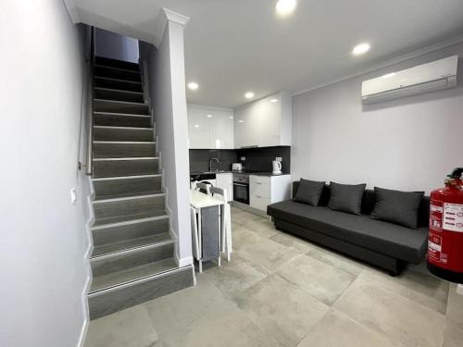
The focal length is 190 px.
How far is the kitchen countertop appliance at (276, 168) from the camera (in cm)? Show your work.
Edge pixels: (277, 160), (277, 175)
Real size ≈ 31.8 cm
Size in pixels = 175 - 160 = 15 px
Distance from the camera = focal length · real size / size in pixels = 190 · 31.8 / 15 = 402.8 cm
